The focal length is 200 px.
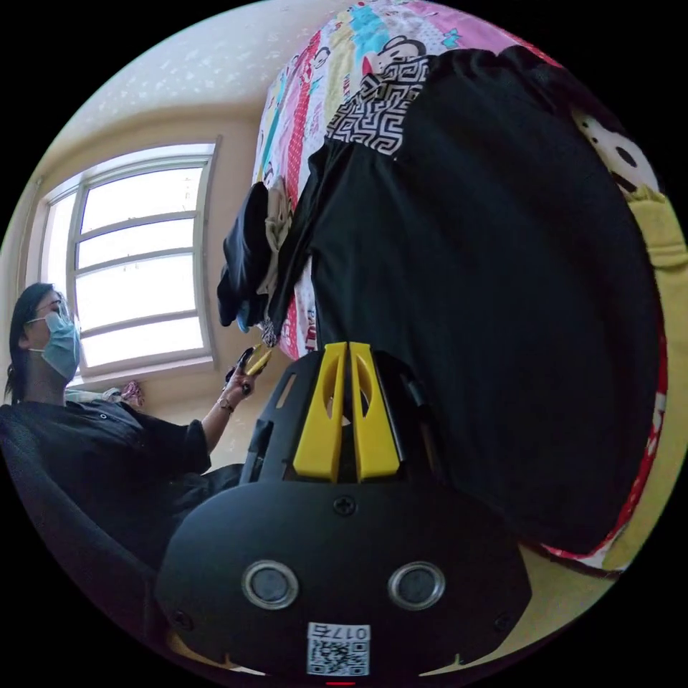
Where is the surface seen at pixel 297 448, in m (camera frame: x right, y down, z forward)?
(-0.016, 0.034, 0.065)

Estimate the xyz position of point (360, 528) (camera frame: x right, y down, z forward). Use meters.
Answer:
(0.004, 0.044, 0.038)

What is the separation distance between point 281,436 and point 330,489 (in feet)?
0.093

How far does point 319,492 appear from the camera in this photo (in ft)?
0.152

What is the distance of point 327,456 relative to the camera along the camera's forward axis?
2.44 inches

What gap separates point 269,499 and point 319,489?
0.014 metres

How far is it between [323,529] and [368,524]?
0.037ft

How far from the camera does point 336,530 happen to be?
0.038m

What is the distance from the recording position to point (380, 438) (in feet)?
0.224

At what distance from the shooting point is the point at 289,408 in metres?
0.079

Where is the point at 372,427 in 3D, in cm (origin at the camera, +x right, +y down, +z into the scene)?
(1.1, 2.9, 7.2)

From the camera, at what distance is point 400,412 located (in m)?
0.077

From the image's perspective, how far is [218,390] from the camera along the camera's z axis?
1584 mm

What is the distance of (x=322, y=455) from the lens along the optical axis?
0.205 feet

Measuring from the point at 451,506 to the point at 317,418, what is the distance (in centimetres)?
5.5

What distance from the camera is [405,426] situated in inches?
2.83
